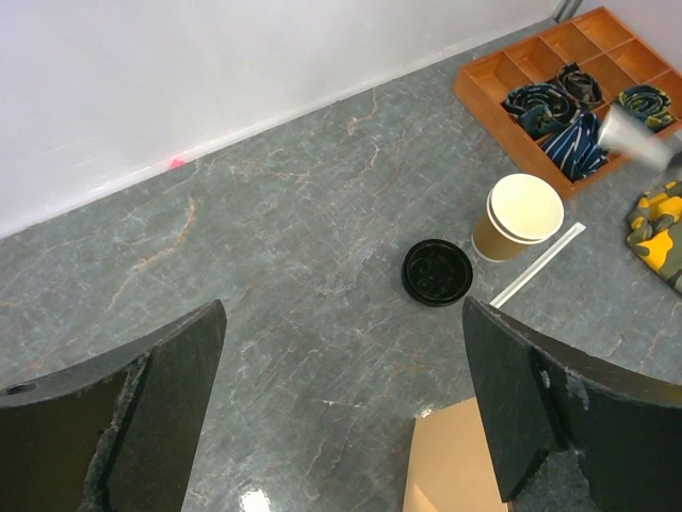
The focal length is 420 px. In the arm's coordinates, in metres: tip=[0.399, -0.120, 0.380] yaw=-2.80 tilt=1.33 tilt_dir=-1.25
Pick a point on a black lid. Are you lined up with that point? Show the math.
Black lid: pixel (437, 267)
Spot straight below the gripper: (321, 411)
Error right in the picture ≈ 0.149 m
Error up in the picture ≈ 0.178 m
Picture right, in the arm's axes = (cos(yaw), sin(yaw)) = (cos(-2.80), sin(-2.80)) = (-0.942, -0.335)
Picture up, in the arm's axes = (-sin(yaw), cos(yaw)) = (0.335, -0.942)
Move = error right · picture right + error up · picture up = 0.149 · (-0.942, -0.335) + 0.178 · (0.335, -0.942) = (-0.081, -0.218) m
Target = tip + move = (0.399, -0.120) + (-0.081, -0.218) = (0.318, -0.338) m
Length of the move = √((-0.081)² + (-0.218)²) = 0.233 m
Lined up (within 0.02 m)? 0.233 ≥ 0.02, so no
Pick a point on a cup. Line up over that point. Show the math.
Cup: pixel (522, 216)
Spot straight below the gripper: (321, 411)
Error right in the picture ≈ 0.230 m
Error up in the picture ≈ 0.206 m
Picture right, in the arm's axes = (cos(yaw), sin(yaw)) = (cos(-2.80), sin(-2.80)) = (-0.942, -0.335)
Picture up, in the arm's axes = (-sin(yaw), cos(yaw)) = (0.335, -0.942)
Move = error right · picture right + error up · picture up = 0.230 · (-0.942, -0.335) + 0.206 · (0.335, -0.942) = (-0.148, -0.271) m
Target = tip + move = (0.399, -0.120) + (-0.148, -0.271) = (0.251, -0.391) m
Length of the move = √((-0.148)² + (-0.271)²) = 0.309 m
Lined up before moving (within 0.02 m)? 0.309 ≥ 0.02, so no
